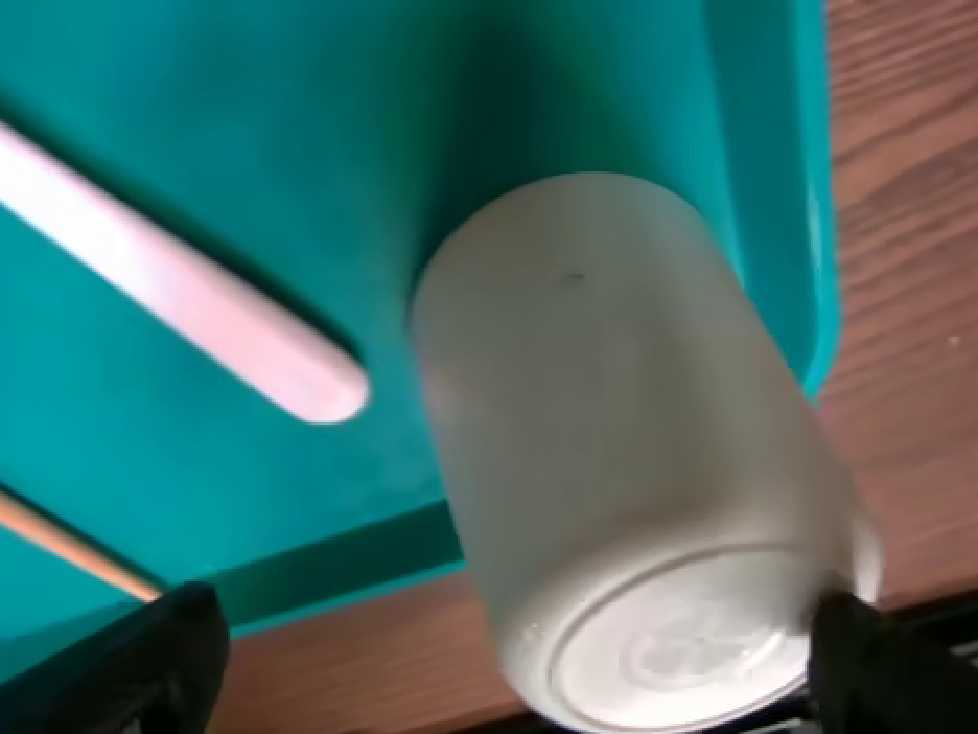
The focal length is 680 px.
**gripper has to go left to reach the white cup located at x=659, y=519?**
Nope.

